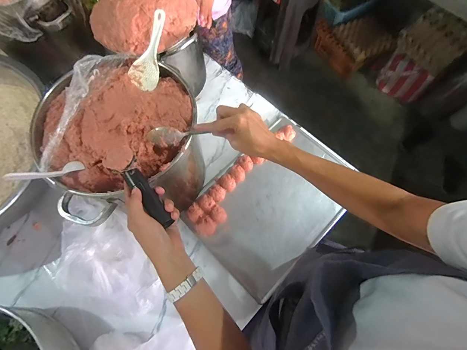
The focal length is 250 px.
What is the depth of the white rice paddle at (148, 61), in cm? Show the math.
Edge pixels: (157, 9), (148, 91)
Physical size ~ 17.1 cm
Size in the image = sqrt((157 - 148)**2 + (91 - 9)**2) = 82 px
Depth = focal length * physical size / size in the image = 250 * 17.1 / 82 = 52.1 cm
